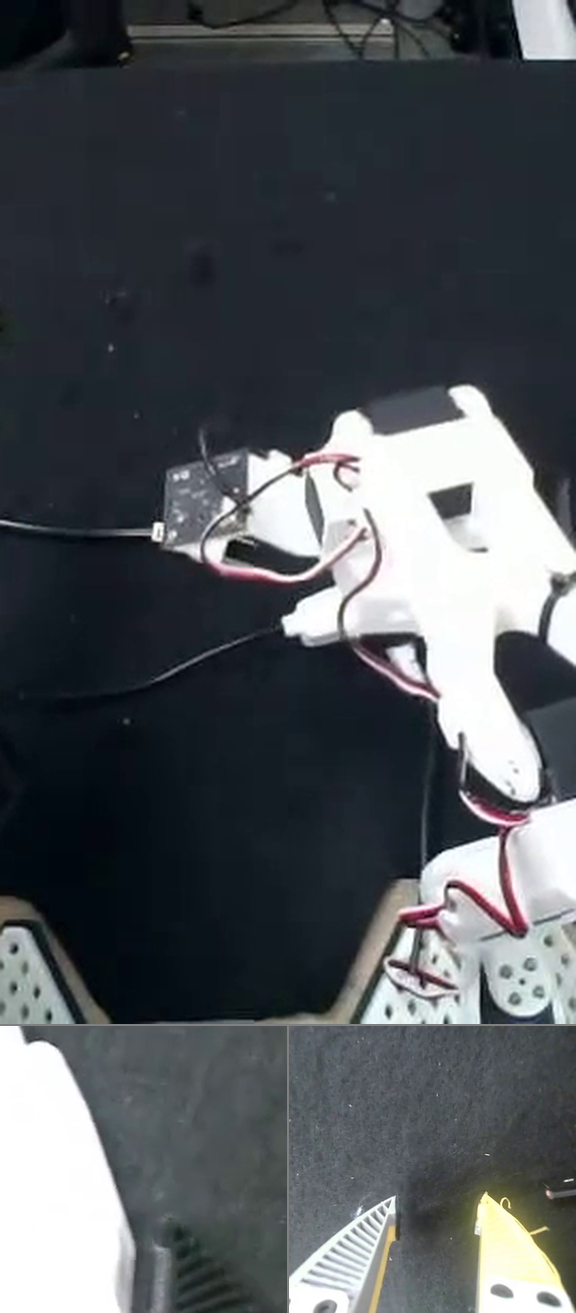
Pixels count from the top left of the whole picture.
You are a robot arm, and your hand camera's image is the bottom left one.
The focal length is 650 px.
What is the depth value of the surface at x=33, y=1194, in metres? About 0.117 metres.
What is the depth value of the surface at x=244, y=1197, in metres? About 0.137 metres.
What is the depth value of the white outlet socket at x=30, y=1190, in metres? About 0.116 metres.
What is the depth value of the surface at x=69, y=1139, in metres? About 0.118 metres.
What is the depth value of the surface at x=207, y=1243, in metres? About 0.141 metres.
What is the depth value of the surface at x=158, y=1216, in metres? About 0.137 metres.
